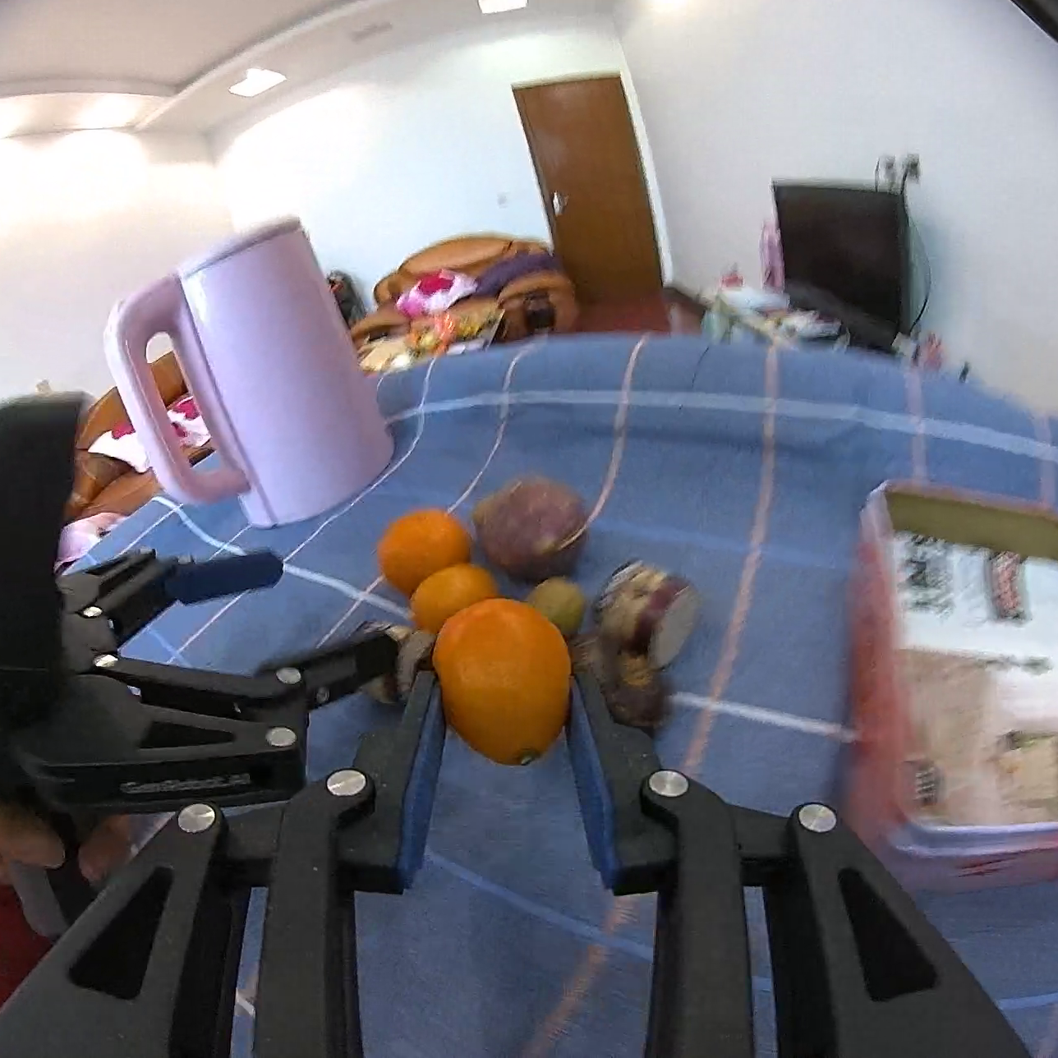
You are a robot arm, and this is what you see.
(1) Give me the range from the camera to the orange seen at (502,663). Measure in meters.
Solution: 0.108 m.
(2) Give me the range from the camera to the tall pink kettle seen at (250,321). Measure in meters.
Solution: 0.279 m.
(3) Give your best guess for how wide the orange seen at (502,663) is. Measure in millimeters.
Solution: 30 mm.
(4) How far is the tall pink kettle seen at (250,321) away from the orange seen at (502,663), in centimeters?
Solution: 29.9 cm.
